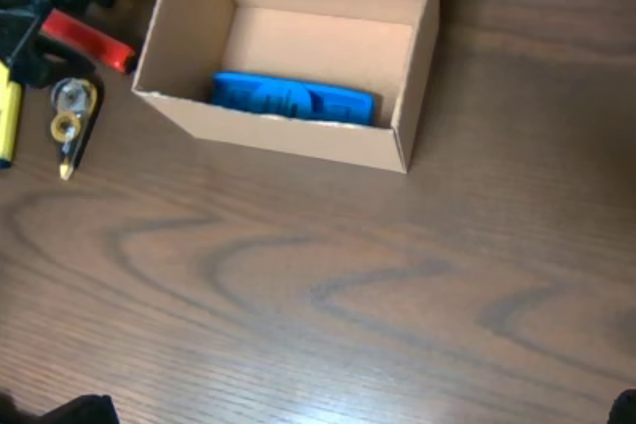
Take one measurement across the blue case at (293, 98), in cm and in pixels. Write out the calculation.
Real span ≈ 14.0 cm
Opposite edges: (214, 87), (373, 110)
Apparent span = √((373 - 214)² + (110 - 87)²) = 161 px
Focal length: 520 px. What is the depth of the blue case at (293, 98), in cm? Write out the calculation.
Depth = focal length · real span / apparent span = 520 · 14.0 / 161 = 45.2 cm
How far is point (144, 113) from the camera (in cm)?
46.8
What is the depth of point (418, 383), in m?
0.393
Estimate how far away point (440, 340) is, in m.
0.396
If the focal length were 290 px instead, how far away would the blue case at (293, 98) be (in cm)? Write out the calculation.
Depth = focal length · real span / apparent span = 290 · 14.0 / 161 = 25.2 cm
